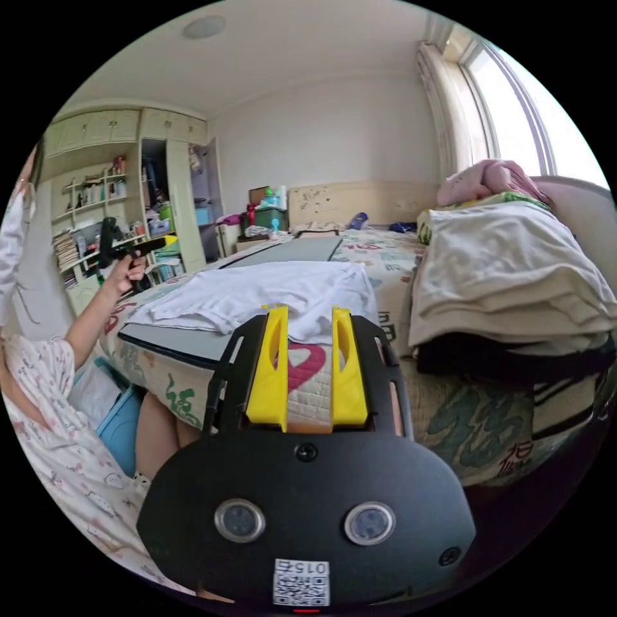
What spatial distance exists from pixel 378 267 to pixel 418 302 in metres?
0.54

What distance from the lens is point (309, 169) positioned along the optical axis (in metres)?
2.65

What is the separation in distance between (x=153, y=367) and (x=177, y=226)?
3453 mm

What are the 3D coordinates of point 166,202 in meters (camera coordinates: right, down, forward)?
(-2.567, -2.031, 2.352)

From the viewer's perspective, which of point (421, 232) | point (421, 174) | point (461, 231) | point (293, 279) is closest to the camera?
point (461, 231)

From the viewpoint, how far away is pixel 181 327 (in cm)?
42.3

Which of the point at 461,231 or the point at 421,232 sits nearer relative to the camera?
the point at 461,231

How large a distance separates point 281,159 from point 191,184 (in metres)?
1.96

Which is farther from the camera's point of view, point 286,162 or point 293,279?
point 286,162

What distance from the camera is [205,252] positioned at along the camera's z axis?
349.7cm

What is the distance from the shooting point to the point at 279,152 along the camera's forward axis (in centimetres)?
259.2

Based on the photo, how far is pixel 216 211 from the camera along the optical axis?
330.6 cm

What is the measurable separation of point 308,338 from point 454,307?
0.27m

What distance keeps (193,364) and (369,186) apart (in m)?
3.38

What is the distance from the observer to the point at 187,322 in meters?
0.44

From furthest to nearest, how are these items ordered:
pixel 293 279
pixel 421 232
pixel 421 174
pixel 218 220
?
pixel 218 220 → pixel 421 174 → pixel 421 232 → pixel 293 279

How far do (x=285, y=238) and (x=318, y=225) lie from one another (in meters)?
0.72

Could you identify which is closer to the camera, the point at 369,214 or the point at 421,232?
the point at 421,232

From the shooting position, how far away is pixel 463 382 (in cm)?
22.7

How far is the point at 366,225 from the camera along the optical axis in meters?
2.69

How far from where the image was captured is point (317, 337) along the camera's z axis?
0.38 meters

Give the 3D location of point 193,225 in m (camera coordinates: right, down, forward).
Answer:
(-2.261, -1.746, 2.950)

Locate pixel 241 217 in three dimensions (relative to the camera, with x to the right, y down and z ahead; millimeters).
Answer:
(-1211, -1768, 2968)
